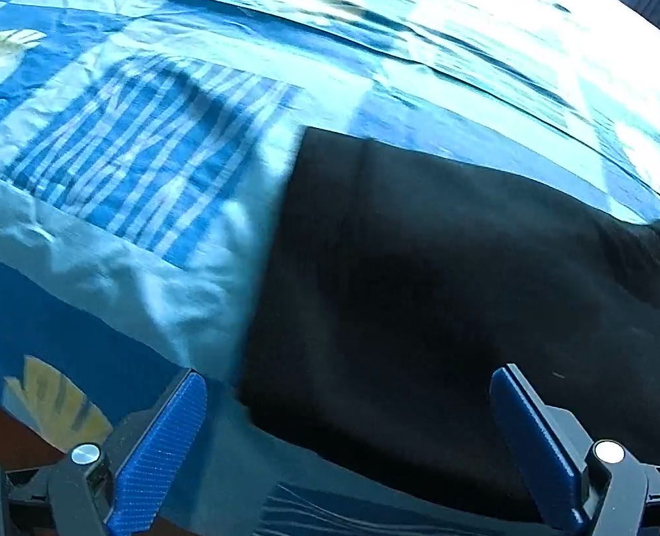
I'd like to know the distance between point (141, 218) and point (6, 309). (Unit: millimetres) A rough figure will do.
Answer: 106
Point (6, 309) is how far from the camera in millimetres? A rough figure will do.
Answer: 180
Which is at a greater distance from the camera, point (455, 457) or point (141, 218)?
Answer: point (141, 218)
What's the distance to point (428, 90) from the camera position in millimetres? A rough figure will do.
Answer: 298
Judging from the image, how far is point (428, 90) from point (418, 88) in millimetres? A rough figure will do.
Answer: 9
Does the camera see point (393, 253) at a greater distance than point (96, 506)? Yes or no?
Answer: Yes
